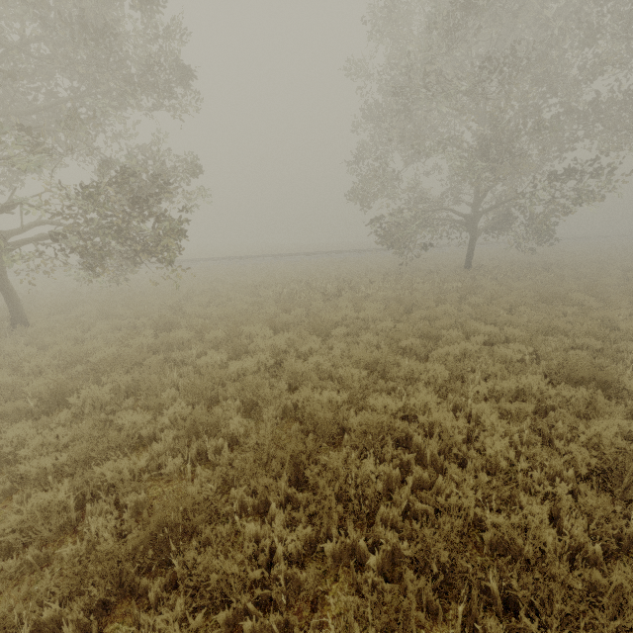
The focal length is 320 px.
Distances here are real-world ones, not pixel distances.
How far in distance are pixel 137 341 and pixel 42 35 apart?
1045cm

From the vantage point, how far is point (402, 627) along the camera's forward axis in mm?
2584

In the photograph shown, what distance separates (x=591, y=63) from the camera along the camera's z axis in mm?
13062

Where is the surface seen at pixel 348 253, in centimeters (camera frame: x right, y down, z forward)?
(326, -637, 3212)

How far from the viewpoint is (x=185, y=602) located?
2.77m

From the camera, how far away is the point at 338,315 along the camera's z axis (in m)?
10.7

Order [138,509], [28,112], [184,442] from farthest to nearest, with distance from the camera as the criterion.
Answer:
[28,112]
[184,442]
[138,509]

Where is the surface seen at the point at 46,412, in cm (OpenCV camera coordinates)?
(-528, 189, 620)

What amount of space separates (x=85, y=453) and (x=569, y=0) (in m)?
24.0

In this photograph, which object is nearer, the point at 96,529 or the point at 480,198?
the point at 96,529

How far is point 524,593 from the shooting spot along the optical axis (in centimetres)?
284

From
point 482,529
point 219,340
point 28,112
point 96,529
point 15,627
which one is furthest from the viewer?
point 28,112

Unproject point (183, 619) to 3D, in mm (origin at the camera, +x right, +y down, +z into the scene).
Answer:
(-1223, 2787, 2910)

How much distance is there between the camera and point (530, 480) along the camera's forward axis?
13.5 ft

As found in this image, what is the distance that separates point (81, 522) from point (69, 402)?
2.55m

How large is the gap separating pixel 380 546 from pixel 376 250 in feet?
106

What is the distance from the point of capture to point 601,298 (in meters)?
12.4

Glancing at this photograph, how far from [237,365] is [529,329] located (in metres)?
7.89

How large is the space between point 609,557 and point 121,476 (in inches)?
223

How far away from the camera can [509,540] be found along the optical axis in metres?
3.33

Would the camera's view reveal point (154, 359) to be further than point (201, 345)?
No

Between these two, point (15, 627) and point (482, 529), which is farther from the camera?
point (482, 529)

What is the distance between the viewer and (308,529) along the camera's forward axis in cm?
329
